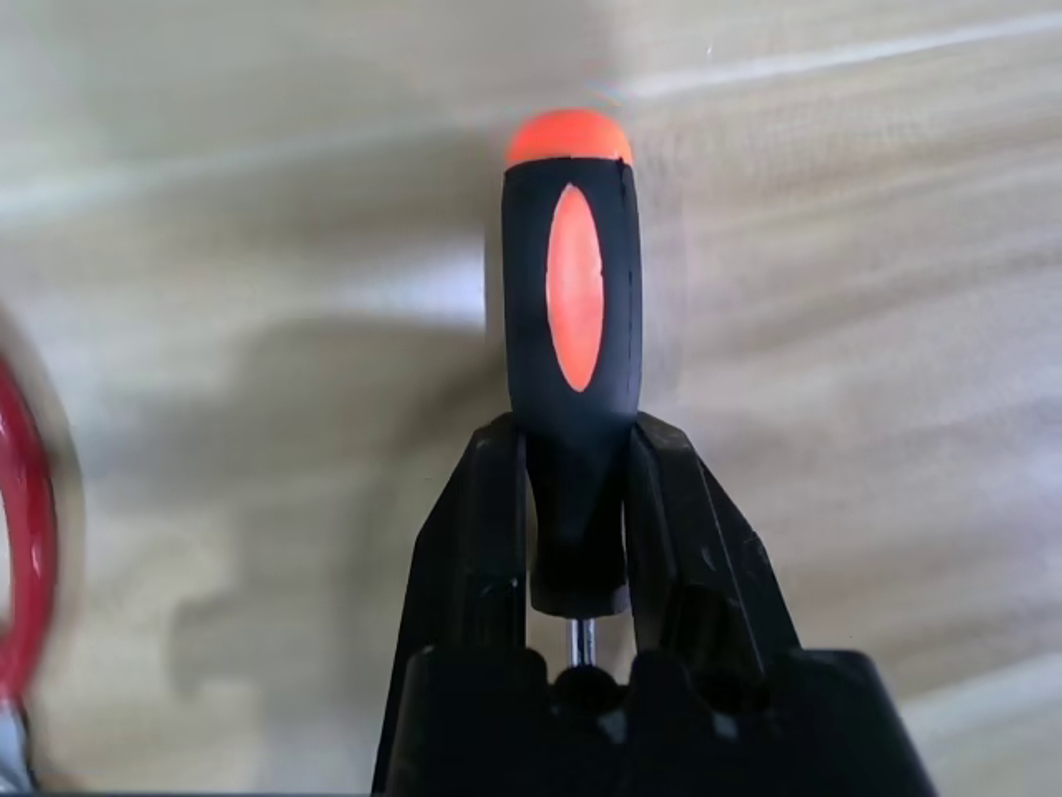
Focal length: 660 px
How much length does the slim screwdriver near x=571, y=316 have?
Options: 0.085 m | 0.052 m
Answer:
0.085 m
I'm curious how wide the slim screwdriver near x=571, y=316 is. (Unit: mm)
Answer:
22 mm
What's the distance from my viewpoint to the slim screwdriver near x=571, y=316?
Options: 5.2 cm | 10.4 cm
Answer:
10.4 cm
